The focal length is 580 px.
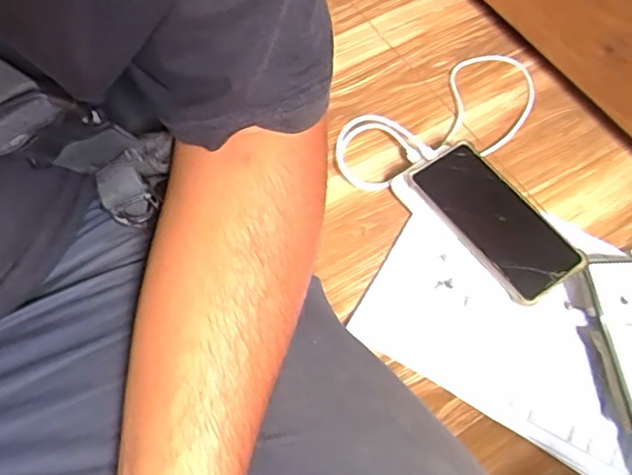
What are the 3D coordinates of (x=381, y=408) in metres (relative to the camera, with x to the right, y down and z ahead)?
(0.038, 0.099, 0.336)

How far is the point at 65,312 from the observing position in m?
0.348

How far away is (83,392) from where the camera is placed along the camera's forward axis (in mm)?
326

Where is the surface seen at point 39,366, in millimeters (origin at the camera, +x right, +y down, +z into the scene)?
(-158, 74, 332)

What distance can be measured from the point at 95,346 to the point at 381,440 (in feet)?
0.565

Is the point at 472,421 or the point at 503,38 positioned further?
the point at 503,38

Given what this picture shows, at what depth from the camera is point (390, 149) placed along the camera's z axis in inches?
24.42

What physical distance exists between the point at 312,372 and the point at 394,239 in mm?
257

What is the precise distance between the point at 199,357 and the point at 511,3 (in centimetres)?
59.4

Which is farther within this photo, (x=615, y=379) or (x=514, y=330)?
(x=514, y=330)

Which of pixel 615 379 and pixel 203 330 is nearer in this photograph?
pixel 203 330

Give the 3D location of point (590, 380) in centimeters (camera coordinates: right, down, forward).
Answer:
(23.6, 12.3, 49.8)

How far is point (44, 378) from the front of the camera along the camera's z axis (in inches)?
12.95

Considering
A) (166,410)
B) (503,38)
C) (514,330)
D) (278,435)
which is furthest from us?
(503,38)

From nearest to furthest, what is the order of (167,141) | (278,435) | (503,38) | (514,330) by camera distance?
(278,435)
(167,141)
(514,330)
(503,38)

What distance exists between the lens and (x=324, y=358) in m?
0.347

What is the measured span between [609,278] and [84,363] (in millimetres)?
439

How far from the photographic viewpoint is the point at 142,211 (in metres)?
0.365

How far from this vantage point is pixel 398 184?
0.581 meters

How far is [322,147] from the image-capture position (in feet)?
1.053

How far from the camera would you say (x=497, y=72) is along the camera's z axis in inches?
26.91

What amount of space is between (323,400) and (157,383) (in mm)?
97

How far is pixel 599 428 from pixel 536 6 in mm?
451
